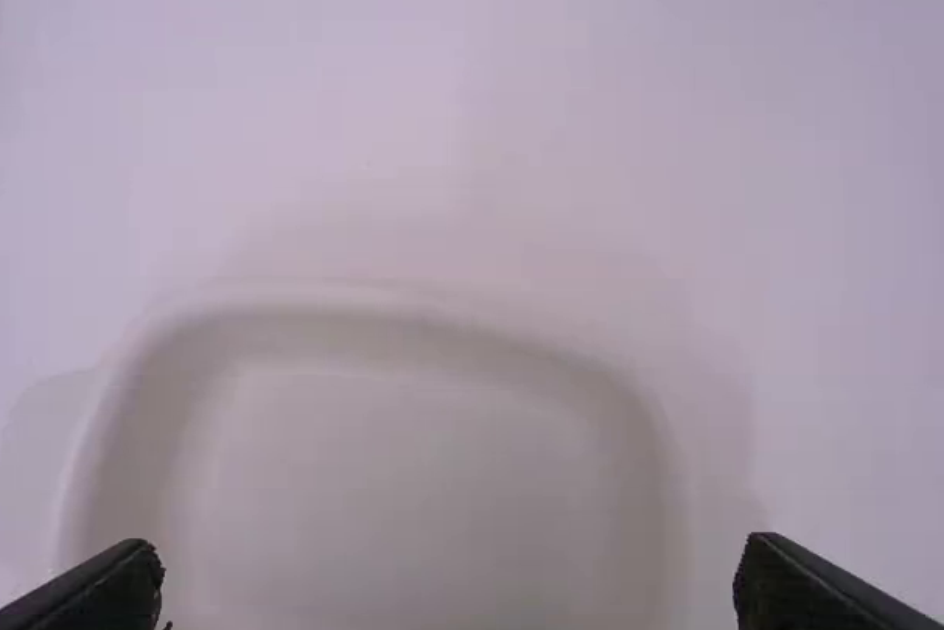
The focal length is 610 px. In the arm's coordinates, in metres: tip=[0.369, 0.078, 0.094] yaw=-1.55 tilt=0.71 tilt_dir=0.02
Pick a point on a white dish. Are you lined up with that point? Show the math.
White dish: pixel (395, 500)
Going straight down, the gripper lands at: (454, 537)
Offset right in the image ~ -0.021 m
Offset up in the image ~ 0.012 m
Image right, in the arm's axes = (cos(yaw), sin(yaw)) = (cos(-1.55), sin(-1.55)) = (0.021, -1.000)
Image up, in the arm's axes = (-sin(yaw), cos(yaw)) = (1.000, 0.021)
Move = offset right * image right + offset up * image up = -0.021 * (0.021, -1.000) + 0.012 * (1.000, 0.021) = (0.012, 0.021) m
New position = tip + move = (0.369, 0.078) + (0.012, 0.021) = (0.381, 0.099) m
Distance to move = sqrt(0.012**2 + 0.021**2) = 0.024 m
Lined up (within 0.02 m)? 0.024 >= 0.02, so no
